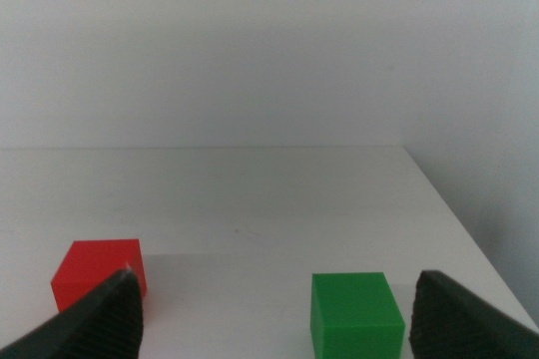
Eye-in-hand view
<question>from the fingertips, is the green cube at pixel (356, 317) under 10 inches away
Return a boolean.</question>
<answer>True</answer>
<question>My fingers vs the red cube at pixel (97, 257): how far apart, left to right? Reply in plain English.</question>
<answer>4.9 inches left, more or less.</answer>
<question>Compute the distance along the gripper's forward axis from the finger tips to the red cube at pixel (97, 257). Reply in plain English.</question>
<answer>Roughly 7.7 inches ahead of the tips.</answer>
